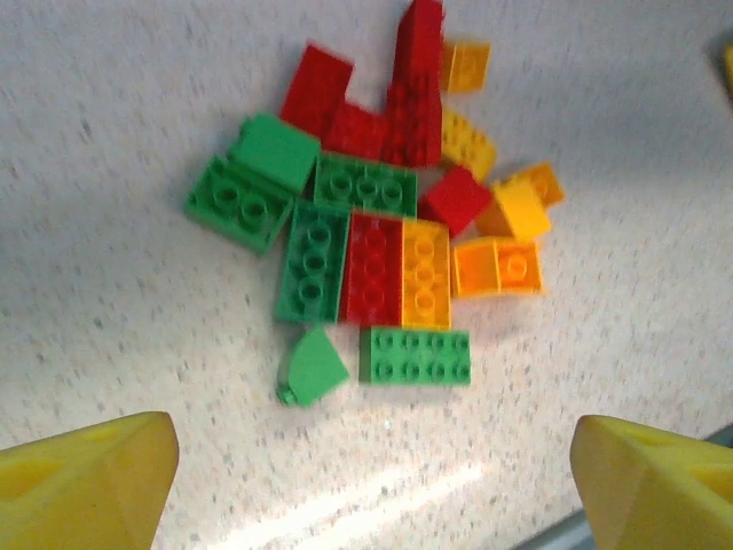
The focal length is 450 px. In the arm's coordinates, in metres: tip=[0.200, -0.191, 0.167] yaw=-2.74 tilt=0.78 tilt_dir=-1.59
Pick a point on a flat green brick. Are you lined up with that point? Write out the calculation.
Flat green brick: pixel (415, 355)
Spot straight below the gripper: (261, 400)
Error right in the image ≈ 0.081 m
Error up in the image ≈ 0.025 m
Image right, in the arm's axes = (cos(yaw), sin(yaw)) = (cos(-2.74), sin(-2.74)) = (-0.920, -0.391)
Image up, in the arm's axes = (-sin(yaw), cos(yaw)) = (0.391, -0.920)
Move = error right × image right + error up × image up = 0.081 × (-0.920, -0.391) + 0.025 × (0.391, -0.920) = (-0.065, -0.055) m
Target = tip + move = (0.200, -0.191) + (-0.065, -0.055) = (0.135, -0.246) m
Distance to move = √((-0.065)² + (-0.055)²) = 0.085 m
Lined up (within 0.02 m)? 0.085 ≥ 0.02, so no
